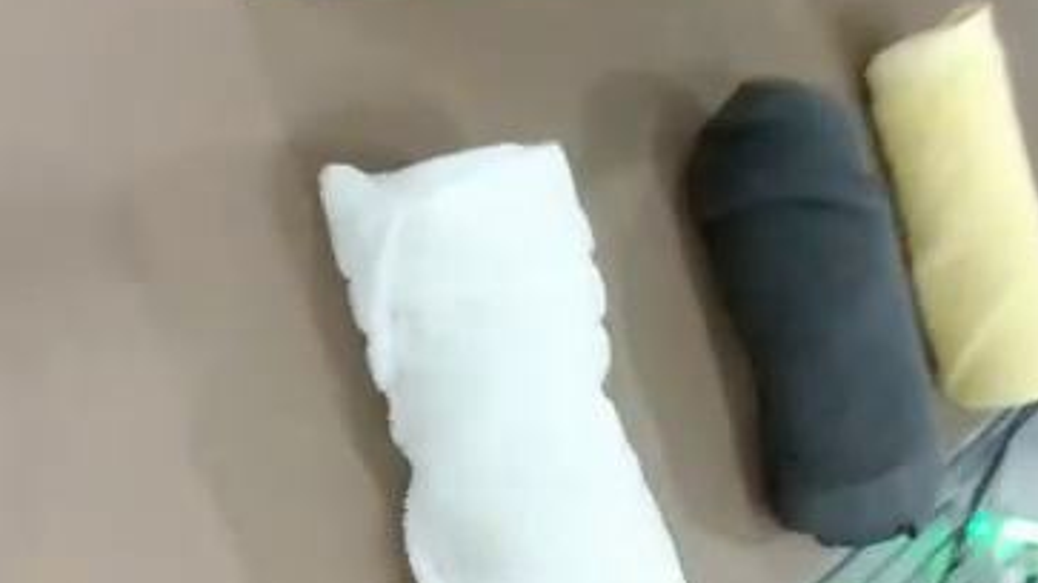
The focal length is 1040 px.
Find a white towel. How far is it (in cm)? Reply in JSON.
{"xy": [541, 555], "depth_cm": 30.9}
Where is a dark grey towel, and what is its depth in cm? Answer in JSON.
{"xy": [790, 201], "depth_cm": 40.2}
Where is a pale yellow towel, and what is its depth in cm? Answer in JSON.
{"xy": [979, 255], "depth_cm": 51.7}
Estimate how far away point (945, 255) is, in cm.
53.1
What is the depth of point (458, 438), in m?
0.307
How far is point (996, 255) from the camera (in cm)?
51.2
